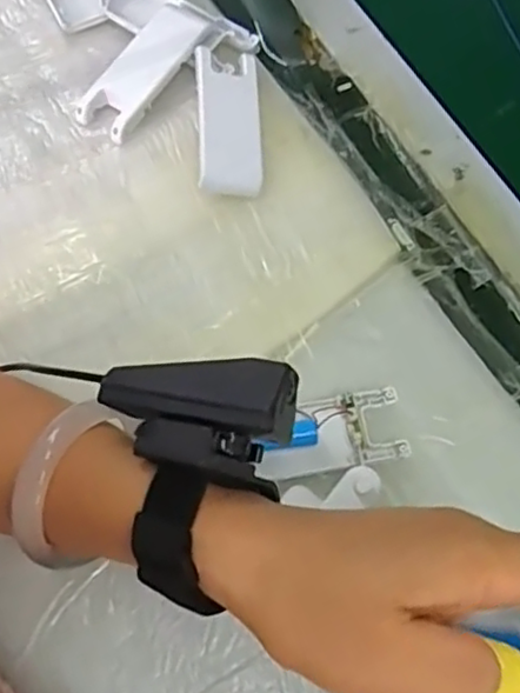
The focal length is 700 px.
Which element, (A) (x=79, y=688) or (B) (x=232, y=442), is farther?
(A) (x=79, y=688)

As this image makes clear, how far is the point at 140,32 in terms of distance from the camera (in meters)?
0.452

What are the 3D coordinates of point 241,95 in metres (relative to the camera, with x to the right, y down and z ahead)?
(-0.012, -0.159, 0.441)

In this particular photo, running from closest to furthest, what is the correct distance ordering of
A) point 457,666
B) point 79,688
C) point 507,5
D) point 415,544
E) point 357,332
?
1. point 457,666
2. point 415,544
3. point 79,688
4. point 357,332
5. point 507,5

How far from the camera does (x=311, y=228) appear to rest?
423 millimetres

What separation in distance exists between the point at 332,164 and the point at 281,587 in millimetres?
294

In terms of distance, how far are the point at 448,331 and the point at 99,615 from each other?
247 mm

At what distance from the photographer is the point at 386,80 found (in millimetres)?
479

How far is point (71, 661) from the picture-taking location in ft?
1.144

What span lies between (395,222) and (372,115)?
0.274 feet

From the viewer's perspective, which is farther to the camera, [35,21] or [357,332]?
[35,21]

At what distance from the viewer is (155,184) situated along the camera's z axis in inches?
16.56

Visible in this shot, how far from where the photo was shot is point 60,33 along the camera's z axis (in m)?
0.464

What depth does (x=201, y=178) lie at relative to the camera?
16.48 inches

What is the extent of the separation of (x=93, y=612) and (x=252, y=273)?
0.664ft

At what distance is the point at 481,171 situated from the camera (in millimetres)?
459

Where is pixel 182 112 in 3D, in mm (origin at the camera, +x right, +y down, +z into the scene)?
(-50, -152, 451)

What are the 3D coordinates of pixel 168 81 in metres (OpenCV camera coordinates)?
(-0.059, -0.171, 0.447)

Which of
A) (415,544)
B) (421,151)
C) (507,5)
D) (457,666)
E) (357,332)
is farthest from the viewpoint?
(507,5)

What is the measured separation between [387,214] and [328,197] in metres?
0.039

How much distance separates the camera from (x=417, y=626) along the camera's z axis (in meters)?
0.211

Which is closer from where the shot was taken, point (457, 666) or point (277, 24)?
point (457, 666)

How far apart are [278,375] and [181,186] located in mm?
203
